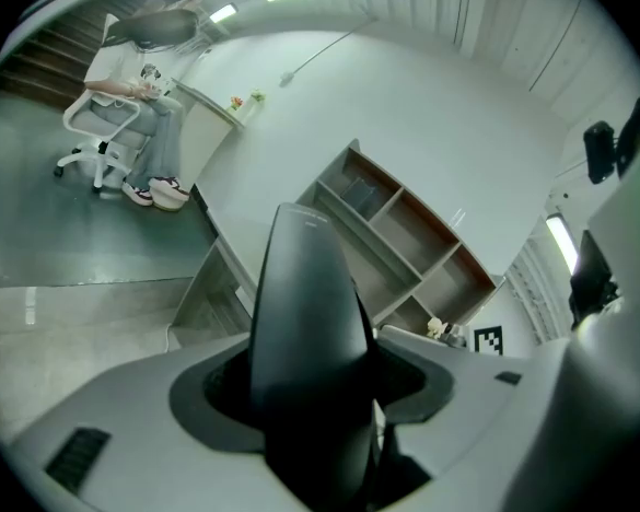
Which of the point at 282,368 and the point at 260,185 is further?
the point at 260,185

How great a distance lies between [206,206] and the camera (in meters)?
1.15

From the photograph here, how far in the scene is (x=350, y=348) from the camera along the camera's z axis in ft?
0.29

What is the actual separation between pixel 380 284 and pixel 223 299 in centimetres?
79.3

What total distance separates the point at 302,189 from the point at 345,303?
2.943ft

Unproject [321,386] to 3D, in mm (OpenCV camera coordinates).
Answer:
(1, 67, 72)

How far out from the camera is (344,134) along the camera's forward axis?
81.0cm

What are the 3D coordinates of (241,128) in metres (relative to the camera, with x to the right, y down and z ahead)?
(-0.639, -1.038, 1.057)

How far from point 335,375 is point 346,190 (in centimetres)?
67.7

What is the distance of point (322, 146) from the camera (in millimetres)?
853

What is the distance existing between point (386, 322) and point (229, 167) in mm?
1461

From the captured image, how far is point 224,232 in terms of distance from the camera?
0.47 m

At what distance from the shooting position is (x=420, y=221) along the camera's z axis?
2.240 ft

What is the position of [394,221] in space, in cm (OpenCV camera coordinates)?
(34.8, -16.0, 72.4)

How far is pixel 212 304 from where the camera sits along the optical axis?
2.385ft

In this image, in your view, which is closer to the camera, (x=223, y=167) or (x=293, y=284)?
(x=293, y=284)

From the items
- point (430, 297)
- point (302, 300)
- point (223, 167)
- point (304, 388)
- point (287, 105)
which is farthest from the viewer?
point (223, 167)

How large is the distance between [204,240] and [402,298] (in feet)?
4.00

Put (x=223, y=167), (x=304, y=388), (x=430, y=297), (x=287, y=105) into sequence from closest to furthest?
(x=304, y=388), (x=430, y=297), (x=287, y=105), (x=223, y=167)

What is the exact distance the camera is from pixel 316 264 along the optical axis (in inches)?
4.39

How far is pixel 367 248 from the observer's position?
76.7cm

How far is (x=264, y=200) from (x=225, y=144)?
73.0 centimetres

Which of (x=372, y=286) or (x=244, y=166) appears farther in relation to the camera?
(x=244, y=166)
